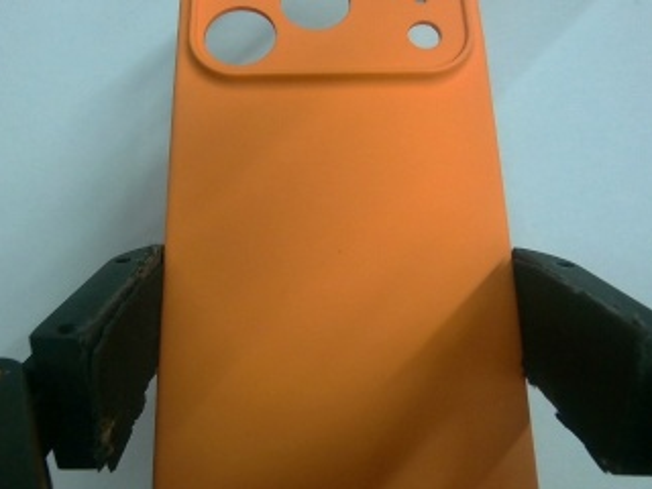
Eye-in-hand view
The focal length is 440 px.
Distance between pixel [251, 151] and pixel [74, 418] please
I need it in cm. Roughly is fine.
6 centimetres
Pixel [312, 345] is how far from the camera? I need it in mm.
83 millimetres
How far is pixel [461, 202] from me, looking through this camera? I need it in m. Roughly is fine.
0.09 metres
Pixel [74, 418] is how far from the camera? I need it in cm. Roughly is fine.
6 centimetres
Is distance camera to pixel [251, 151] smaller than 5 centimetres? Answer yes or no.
no
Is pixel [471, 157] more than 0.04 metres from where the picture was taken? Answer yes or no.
yes
